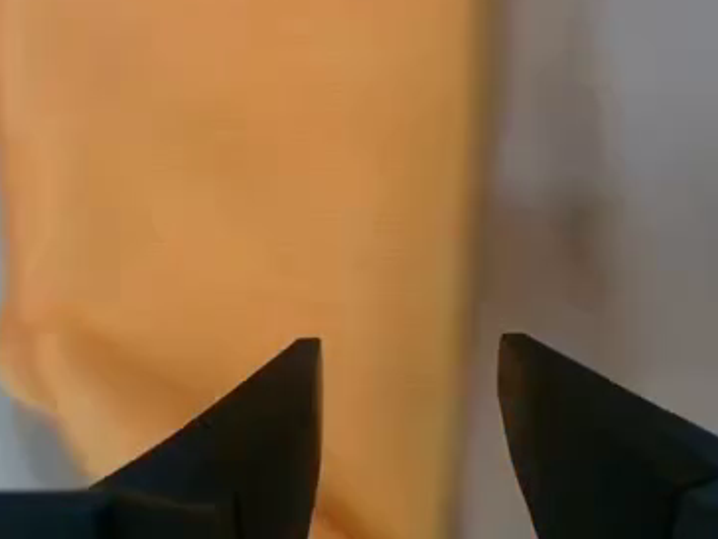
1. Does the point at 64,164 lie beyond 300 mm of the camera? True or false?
False
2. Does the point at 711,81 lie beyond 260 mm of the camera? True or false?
False
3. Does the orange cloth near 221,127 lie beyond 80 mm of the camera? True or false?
True
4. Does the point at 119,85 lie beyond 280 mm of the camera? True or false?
False
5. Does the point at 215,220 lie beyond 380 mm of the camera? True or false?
False
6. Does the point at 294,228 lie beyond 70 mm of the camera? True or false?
True
